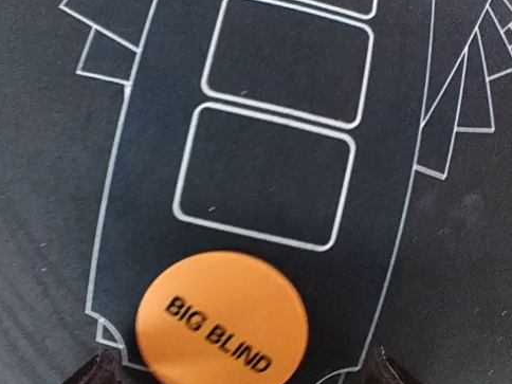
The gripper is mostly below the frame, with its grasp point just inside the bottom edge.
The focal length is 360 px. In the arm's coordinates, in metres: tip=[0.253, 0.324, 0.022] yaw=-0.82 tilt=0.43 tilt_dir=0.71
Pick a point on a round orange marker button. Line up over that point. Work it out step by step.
Round orange marker button: pixel (222, 326)
Going straight down, the gripper lands at: (241, 372)
Error right in the picture: about -0.005 m
Error up in the picture: about 0.015 m
Picture right, in the arm's axes = (cos(yaw), sin(yaw)) = (cos(-0.82), sin(-0.82)) = (0.682, -0.731)
Picture up, in the arm's axes = (-sin(yaw), cos(yaw)) = (0.731, 0.682)
Move = error right * picture right + error up * picture up = -0.005 * (0.682, -0.731) + 0.015 * (0.731, 0.682) = (0.008, 0.014) m
Goal = tip + move = (0.253, 0.324) + (0.008, 0.014) = (0.261, 0.338) m
Distance to move = sqrt(0.008^2 + 0.014^2) = 0.016 m
Already lined up (within 0.02 m)? 0.016 < 0.02, so yes
